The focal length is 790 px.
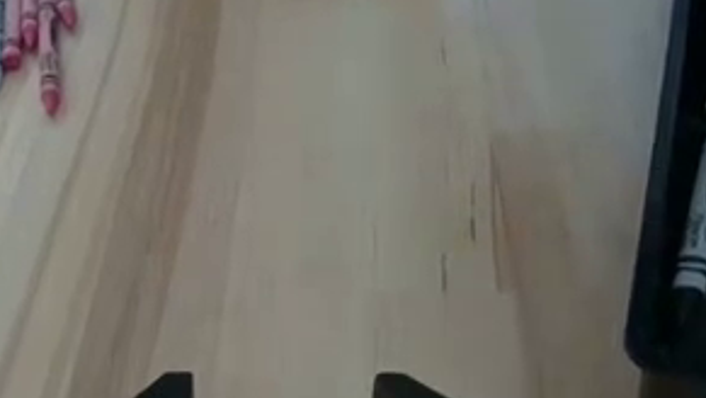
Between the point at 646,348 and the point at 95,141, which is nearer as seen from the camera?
the point at 646,348

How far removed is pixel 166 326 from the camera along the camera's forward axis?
25.2cm

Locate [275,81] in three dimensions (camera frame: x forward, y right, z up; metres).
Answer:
(0.336, -0.034, 0.049)

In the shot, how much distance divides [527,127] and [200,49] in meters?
0.146

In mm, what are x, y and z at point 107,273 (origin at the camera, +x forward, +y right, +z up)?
(269, -87, -26)

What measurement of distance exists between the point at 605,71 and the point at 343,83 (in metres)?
0.101

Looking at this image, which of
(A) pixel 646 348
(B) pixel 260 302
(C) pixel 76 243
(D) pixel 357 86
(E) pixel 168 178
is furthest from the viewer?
(D) pixel 357 86

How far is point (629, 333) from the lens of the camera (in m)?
0.181

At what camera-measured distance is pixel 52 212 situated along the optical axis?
290 mm

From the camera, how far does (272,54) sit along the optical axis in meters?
0.349

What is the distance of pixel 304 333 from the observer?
0.814ft

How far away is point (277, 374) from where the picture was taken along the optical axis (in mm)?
238

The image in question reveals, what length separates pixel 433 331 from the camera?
24.7 centimetres

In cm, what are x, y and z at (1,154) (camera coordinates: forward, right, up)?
(31.5, -14.8, 2.0)

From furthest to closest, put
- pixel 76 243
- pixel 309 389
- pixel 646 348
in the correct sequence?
pixel 76 243 → pixel 309 389 → pixel 646 348

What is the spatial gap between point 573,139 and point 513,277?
68mm

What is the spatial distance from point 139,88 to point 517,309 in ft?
0.613

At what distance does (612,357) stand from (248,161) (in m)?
0.145

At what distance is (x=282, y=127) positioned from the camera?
1.035 feet

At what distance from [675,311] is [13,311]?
0.690 ft

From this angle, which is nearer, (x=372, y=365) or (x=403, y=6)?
(x=372, y=365)

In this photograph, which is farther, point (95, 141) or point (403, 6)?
point (403, 6)

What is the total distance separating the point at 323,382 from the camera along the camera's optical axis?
0.773 ft
